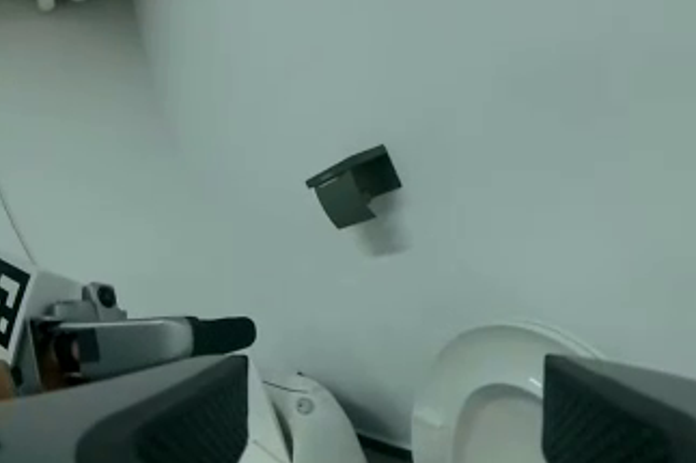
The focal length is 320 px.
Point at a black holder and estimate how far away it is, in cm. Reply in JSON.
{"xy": [354, 184], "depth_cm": 62.8}
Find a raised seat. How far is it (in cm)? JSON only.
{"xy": [488, 453], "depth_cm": 37.3}
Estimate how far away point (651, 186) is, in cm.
41.0
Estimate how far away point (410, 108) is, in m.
0.615
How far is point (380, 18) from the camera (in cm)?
58.3
